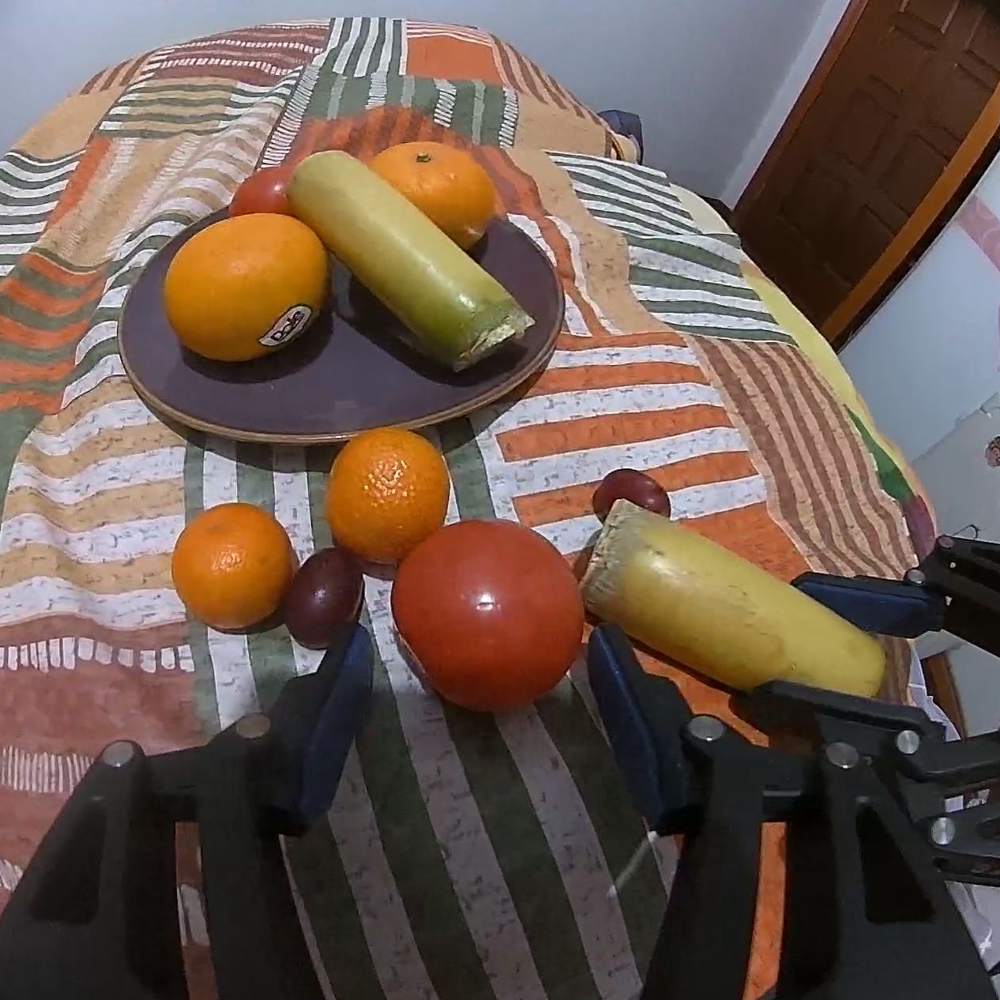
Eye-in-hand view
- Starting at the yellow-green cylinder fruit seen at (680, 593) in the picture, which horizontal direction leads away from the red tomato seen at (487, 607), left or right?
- right
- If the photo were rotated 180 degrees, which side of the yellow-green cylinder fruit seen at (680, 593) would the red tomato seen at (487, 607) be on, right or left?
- right
